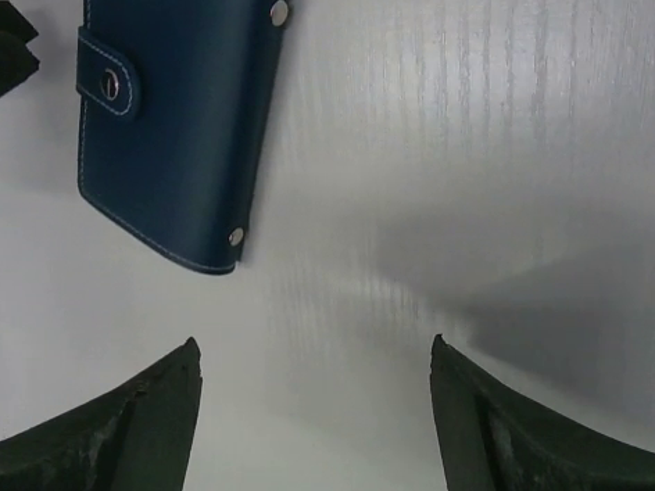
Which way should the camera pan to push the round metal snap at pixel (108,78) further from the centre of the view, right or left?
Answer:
Right.
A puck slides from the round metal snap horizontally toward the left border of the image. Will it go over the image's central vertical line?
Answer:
No.
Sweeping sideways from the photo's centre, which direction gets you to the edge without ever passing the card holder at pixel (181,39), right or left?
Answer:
Right.
